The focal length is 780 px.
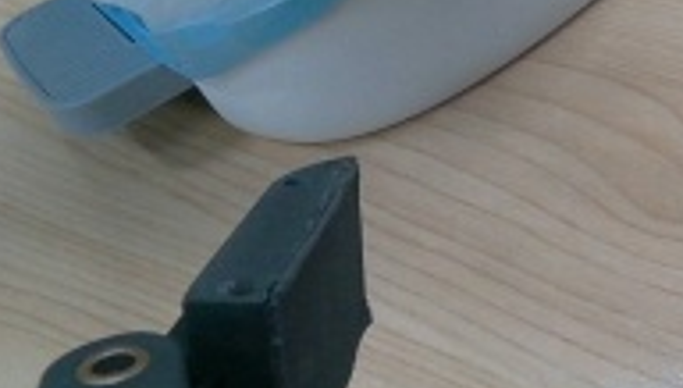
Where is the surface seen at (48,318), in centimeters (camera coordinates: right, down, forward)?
(-6.8, 3.0, 20.4)

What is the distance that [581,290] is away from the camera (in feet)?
0.508

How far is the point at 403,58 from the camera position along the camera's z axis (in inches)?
7.44

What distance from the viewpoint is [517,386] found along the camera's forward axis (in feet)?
0.481

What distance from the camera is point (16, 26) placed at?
24.6 cm

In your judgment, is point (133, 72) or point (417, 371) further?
point (133, 72)

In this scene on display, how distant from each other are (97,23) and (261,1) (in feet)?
0.274

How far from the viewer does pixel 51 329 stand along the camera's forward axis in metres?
0.201

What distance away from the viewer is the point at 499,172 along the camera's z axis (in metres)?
0.184

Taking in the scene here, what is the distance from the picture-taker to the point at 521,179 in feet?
0.591

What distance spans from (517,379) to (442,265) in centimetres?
3.4

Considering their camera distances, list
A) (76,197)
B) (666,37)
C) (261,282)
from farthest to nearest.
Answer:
1. (76,197)
2. (666,37)
3. (261,282)

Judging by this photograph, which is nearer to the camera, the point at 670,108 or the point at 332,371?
the point at 332,371

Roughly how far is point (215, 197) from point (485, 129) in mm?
73

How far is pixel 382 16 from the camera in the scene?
178 millimetres

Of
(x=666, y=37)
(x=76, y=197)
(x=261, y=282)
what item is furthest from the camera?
(x=76, y=197)

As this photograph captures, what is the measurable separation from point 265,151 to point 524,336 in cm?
9.6

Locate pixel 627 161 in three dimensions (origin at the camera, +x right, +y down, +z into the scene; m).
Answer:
(0.066, -0.007, 0.171)

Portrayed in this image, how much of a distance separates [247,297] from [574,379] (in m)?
0.092

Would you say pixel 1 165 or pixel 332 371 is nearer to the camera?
pixel 332 371

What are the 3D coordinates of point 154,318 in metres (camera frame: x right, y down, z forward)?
(-0.041, 0.029, 0.192)

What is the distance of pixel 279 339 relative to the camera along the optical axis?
0.072 m

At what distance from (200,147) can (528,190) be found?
9.8cm
